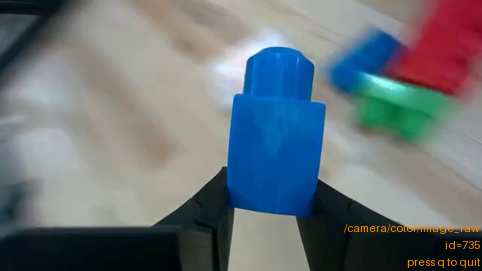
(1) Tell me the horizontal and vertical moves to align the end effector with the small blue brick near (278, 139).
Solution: 0.1 inches right; 1.0 inches up
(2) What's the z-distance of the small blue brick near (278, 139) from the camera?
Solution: 3.3 inches
